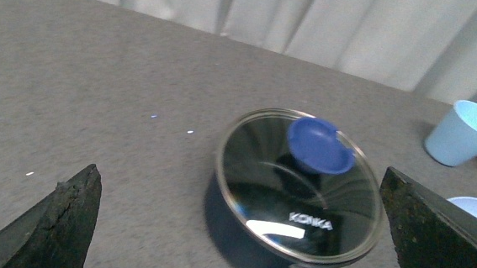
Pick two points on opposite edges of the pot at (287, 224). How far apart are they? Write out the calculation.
True span ≈ 15.0 cm
Edges: (215, 171), (374, 243)
Span in the image = √((374 − 215)² + (243 − 171)²) = 175 px
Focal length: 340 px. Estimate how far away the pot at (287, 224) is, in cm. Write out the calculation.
Distance = focal length × true span / span in the image = 340 × 15.0 / 175 = 29.1 cm
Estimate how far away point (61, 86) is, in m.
0.452
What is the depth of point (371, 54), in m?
0.611
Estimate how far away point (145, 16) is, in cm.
61.9
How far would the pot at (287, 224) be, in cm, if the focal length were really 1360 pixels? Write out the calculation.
Distance = focal length × true span / span in the image = 1360 × 15.0 / 175 = 116.6 cm
